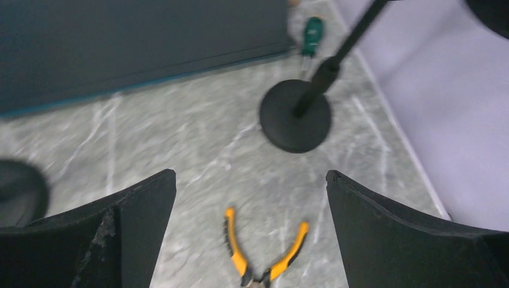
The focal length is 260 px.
Operator: My fingers vs the green screwdriver at 313,29: how far apart, left to right? [mm] A rough figure will do.
Robot: For the green screwdriver at 313,29: 86 millimetres to the right.
Operator: How far left or right should I steer the arm to line up with the round-based stand at 294,133? [mm] A rough figure will do.
Robot: For the round-based stand at 294,133: 54 millimetres to the right.
Operator: how far forward must the claw go to be level with the green screwdriver at 313,29
[mm] A rough figure will do.
Robot: About 299 millimetres along the axis.
